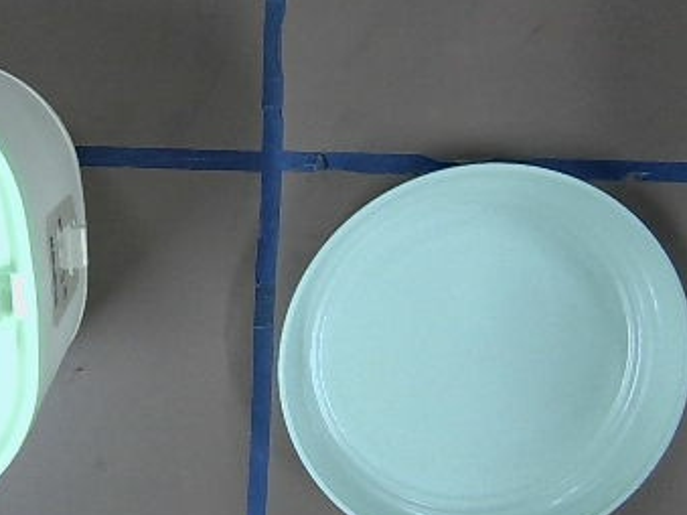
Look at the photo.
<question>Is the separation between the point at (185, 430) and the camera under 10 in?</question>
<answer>No.</answer>
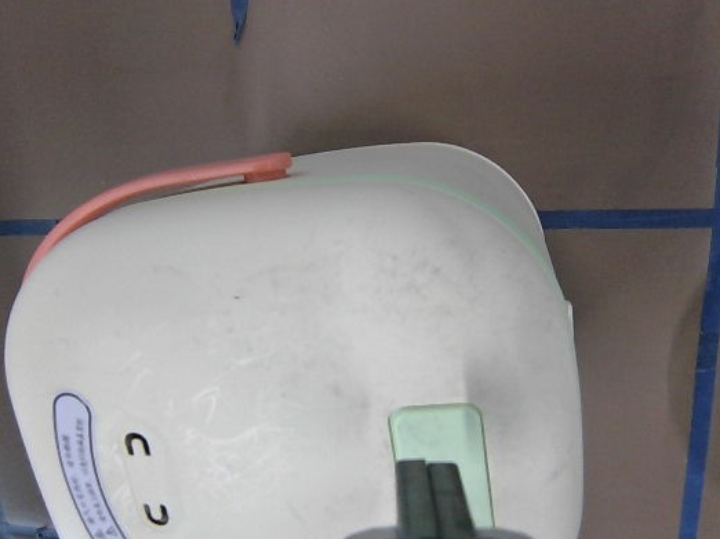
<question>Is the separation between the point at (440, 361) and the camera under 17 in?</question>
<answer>Yes.</answer>
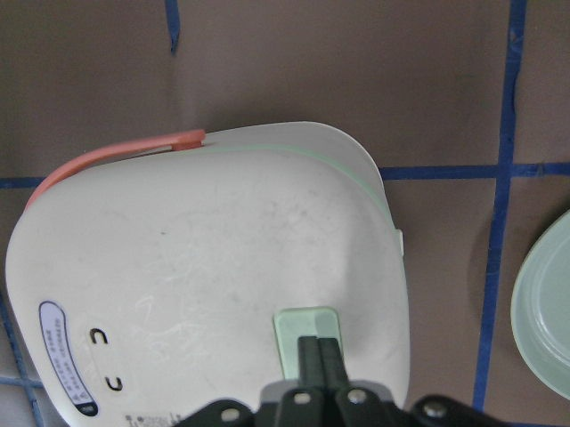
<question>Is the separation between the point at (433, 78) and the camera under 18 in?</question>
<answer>Yes.</answer>
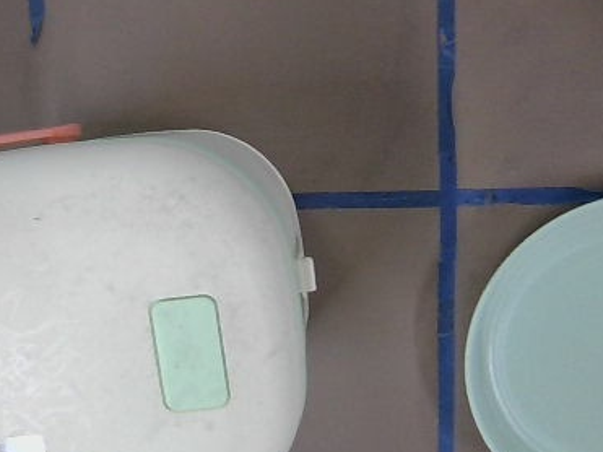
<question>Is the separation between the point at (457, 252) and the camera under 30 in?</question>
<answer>Yes.</answer>
